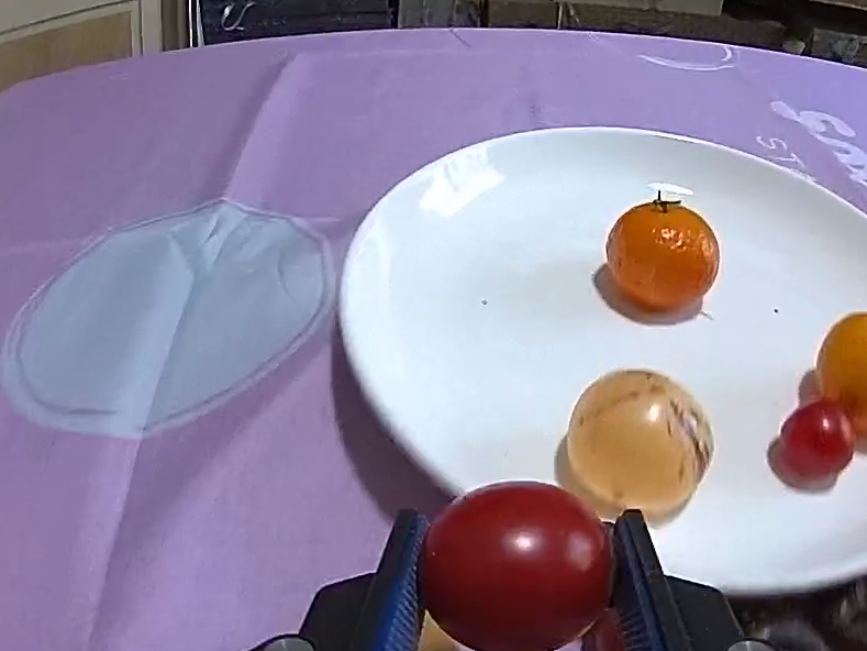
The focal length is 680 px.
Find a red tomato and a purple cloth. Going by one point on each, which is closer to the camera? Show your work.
Red tomato: pixel (517, 567), depth ≈ 10.0 cm
Purple cloth: pixel (25, 576), depth ≈ 17.7 cm
Compare the depths: 10.0 < 17.7
Closer: red tomato
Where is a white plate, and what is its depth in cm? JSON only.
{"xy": [432, 268], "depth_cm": 28.3}
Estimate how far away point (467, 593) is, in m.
0.10
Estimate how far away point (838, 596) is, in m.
0.18
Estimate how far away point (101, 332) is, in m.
0.26
